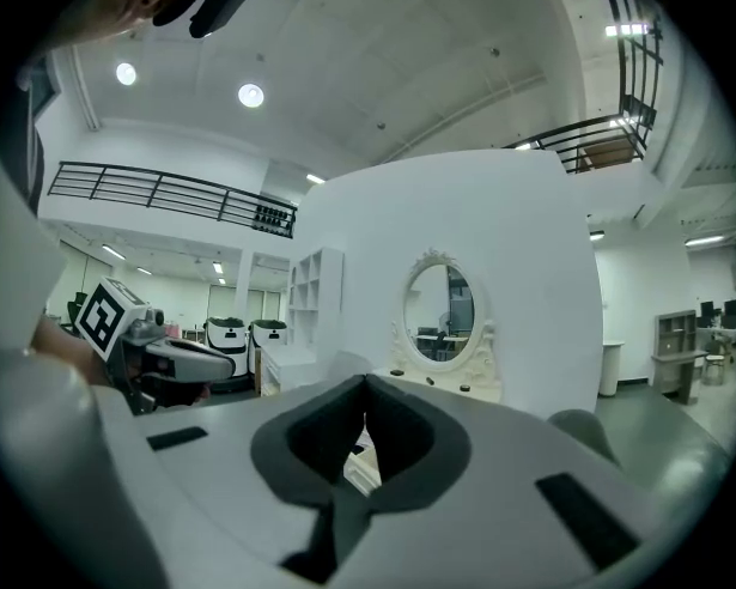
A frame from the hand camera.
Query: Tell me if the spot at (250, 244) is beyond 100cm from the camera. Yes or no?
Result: Yes.
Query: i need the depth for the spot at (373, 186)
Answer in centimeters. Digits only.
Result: 165.7
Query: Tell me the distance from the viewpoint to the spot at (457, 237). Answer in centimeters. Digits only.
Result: 96.1
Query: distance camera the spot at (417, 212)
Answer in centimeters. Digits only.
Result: 121.3
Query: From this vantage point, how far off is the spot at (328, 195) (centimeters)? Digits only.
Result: 250.4
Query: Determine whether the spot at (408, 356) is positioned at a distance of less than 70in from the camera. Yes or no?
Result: Yes.
